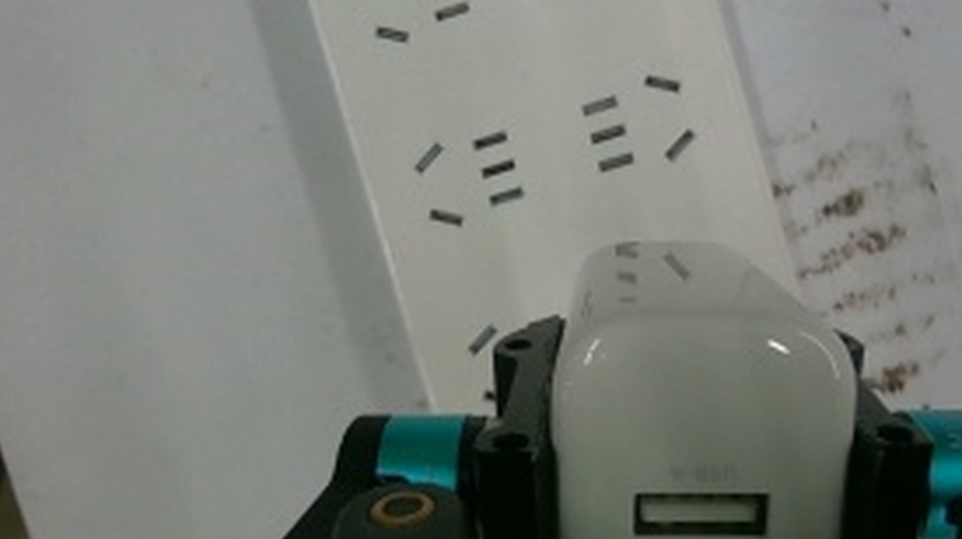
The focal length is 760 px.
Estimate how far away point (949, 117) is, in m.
0.186
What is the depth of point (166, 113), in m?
0.201
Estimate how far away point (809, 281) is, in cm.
19.1
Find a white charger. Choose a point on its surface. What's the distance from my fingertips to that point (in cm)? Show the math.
Where the fingertips would meet: at (650, 383), depth ≈ 11.2 cm
White charger: at (701, 414), depth ≈ 7.6 cm
Ahead = object depth − fingertip depth = 7.6 − 11.2 = -3.6 cm
Right of the fingertips ≈ 0.2 cm
Down from the fingertips ≈ 0.1 cm
Distance = √(ahead² + right² + down²) = √((-3.6)² + 0.2² + 0.1²) = 3.6 cm
